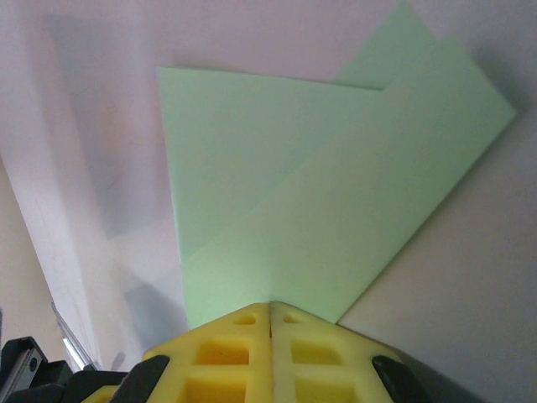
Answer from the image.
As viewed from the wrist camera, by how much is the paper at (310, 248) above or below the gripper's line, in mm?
up: 29 mm

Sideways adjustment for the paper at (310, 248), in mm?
right: 9 mm

